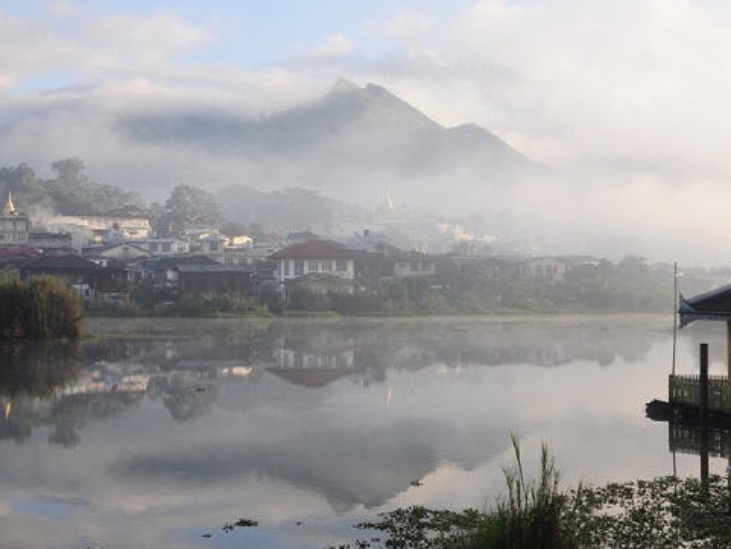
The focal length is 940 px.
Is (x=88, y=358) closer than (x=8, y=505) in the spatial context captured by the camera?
No

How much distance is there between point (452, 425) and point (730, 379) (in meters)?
8.84

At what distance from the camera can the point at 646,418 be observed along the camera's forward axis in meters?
30.9

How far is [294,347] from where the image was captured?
57.7 metres

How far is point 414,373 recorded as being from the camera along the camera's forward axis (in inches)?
1761

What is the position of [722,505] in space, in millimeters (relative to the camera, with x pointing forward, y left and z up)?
(18175, -6942, -4490)

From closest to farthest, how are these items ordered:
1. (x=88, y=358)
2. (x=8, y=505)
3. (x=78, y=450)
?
(x=8, y=505) < (x=78, y=450) < (x=88, y=358)

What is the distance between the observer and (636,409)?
109ft

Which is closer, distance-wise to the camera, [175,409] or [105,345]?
[175,409]

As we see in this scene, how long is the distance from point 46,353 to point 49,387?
41.3 ft

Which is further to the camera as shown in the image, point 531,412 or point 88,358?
point 88,358

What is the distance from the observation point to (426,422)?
30126 mm

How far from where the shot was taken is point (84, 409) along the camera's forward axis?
31.8m

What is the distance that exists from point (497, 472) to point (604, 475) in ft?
7.96

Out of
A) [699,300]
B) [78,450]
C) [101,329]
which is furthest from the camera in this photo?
[101,329]

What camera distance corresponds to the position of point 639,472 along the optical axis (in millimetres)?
21890

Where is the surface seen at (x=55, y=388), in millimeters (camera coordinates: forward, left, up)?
(36404, 11789, -4330)

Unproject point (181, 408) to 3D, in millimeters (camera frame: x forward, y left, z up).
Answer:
(32897, 6343, -4614)

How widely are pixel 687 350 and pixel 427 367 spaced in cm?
2526

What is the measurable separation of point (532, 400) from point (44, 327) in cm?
3148

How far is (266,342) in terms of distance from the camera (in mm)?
60322

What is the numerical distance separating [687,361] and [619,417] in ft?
83.4

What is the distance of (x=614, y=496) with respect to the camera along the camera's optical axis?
19026 millimetres
